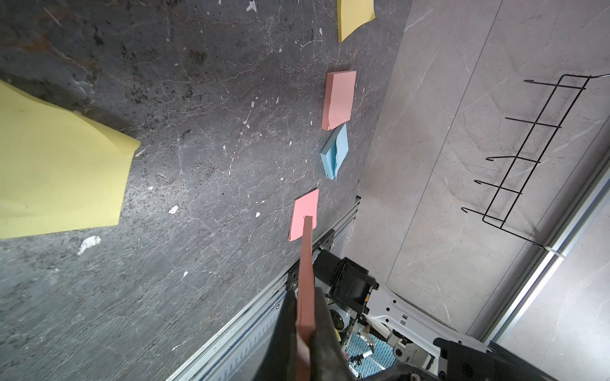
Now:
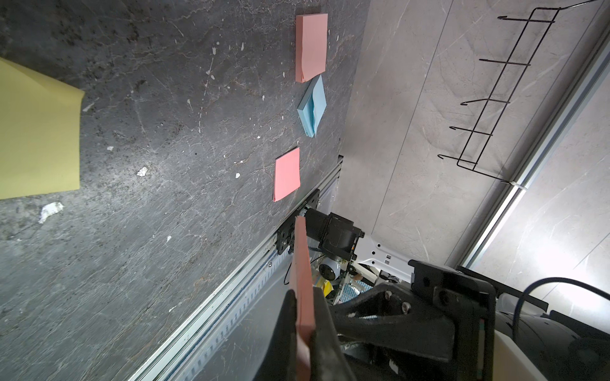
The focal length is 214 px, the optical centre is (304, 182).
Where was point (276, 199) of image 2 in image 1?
[292, 239]
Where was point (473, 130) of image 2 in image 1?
[500, 187]
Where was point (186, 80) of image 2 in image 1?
[225, 129]
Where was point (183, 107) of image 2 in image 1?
[219, 152]
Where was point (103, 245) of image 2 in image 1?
[126, 278]
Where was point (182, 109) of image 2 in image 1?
[217, 154]
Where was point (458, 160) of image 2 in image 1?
[484, 216]
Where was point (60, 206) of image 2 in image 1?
[98, 239]
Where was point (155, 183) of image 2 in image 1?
[183, 221]
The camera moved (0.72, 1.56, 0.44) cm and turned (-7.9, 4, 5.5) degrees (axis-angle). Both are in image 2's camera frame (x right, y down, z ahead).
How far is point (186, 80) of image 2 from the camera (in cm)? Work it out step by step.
Same point in image 1: (225, 129)
Lens distortion: small, but non-square pixels can throw off triangulation
Depth by eye ≈ 17.1 cm
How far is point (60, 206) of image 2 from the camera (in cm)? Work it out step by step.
Same point in image 1: (98, 239)
Lens distortion: small
Without the rotation = (98, 239) rotated by (7.9, -4, -5.5) degrees = (81, 232)
Shift in y = 232 − 206 = 26 px
Pixels from centre = 232 − 182 = 50 px
Depth = (focal length × move down − pixels from centre × move ahead) ÷ shift = (214 × 1.56 − 50 × 0.44) ÷ 26 = (333.84 − 22) ÷ 26 = 311.84 ÷ 26 = 12.0 cm
